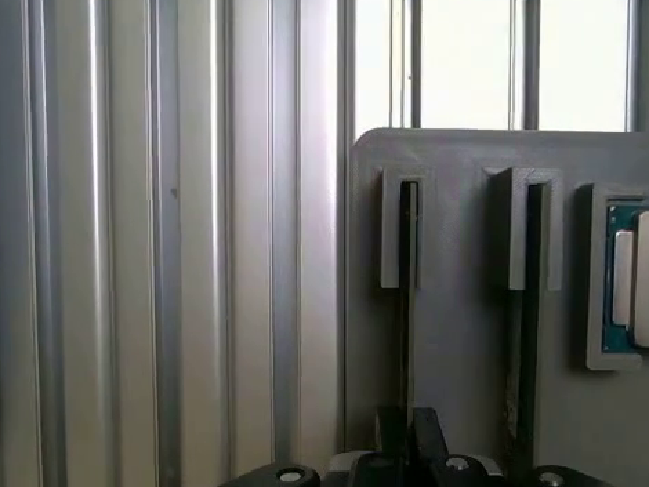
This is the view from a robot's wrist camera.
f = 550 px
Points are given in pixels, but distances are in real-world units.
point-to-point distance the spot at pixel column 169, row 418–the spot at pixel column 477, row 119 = 5.7 in
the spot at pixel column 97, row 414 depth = 7.4 in
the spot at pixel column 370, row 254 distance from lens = 7.0 in
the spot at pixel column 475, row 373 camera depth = 6.8 in
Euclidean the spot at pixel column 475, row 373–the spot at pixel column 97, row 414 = 5.1 in
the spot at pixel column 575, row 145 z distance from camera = 6.8 in
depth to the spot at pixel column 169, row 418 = 7.4 in
